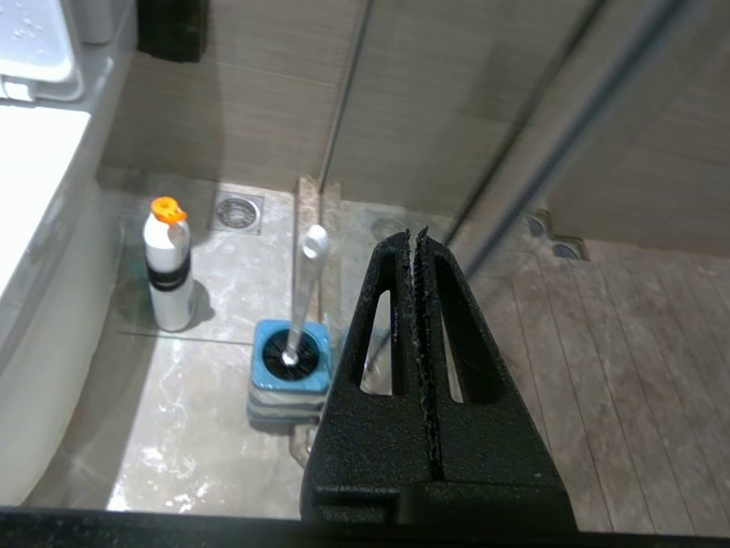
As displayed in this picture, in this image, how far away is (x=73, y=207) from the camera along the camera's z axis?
0.481 m

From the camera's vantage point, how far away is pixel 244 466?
2.383 ft

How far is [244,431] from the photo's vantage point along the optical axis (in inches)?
29.56

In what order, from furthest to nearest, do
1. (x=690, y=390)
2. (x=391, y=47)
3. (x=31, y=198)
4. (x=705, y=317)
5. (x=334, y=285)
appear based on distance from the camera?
(x=705, y=317), (x=690, y=390), (x=334, y=285), (x=391, y=47), (x=31, y=198)

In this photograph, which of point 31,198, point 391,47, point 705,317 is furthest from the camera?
point 705,317

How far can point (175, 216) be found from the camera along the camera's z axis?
608mm

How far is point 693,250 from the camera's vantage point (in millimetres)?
1271

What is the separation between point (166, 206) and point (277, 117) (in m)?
0.351

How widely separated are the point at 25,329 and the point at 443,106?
2.313 ft

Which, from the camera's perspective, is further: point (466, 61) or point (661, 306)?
point (661, 306)

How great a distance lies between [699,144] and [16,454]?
4.138ft

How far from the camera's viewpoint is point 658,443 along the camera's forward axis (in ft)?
2.987

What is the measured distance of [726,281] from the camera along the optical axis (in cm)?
124.1

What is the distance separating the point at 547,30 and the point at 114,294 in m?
0.813

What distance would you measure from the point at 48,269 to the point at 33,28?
209mm

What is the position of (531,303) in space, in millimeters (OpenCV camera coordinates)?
(355, 63, 1044)

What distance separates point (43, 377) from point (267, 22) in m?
0.597

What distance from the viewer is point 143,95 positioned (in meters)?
0.839

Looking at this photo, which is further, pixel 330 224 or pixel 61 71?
pixel 330 224

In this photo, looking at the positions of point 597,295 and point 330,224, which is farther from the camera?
point 597,295

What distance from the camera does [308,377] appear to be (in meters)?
0.640

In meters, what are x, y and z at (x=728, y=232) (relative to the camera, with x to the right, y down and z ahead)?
(0.912, -0.104, 1.217)

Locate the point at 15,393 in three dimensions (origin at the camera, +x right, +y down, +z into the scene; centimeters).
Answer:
(-39.3, 13.4, 54.1)
